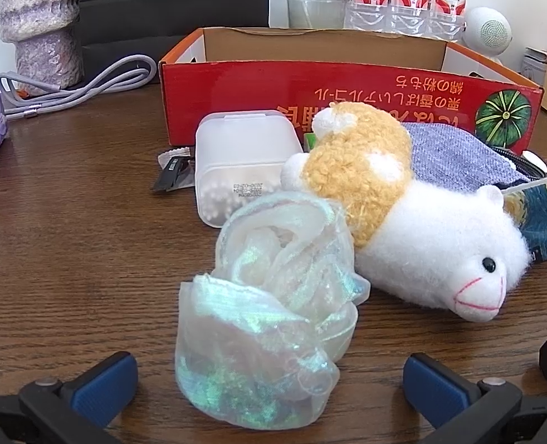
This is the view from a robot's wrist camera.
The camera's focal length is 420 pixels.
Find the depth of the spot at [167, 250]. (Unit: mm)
217
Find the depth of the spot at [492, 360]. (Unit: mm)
154
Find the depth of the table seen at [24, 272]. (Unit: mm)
199
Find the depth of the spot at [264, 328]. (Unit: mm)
110
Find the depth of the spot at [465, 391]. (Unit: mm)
93
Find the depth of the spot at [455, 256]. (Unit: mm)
157
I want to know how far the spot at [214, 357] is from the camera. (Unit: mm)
113
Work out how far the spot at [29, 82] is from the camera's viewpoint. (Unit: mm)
453
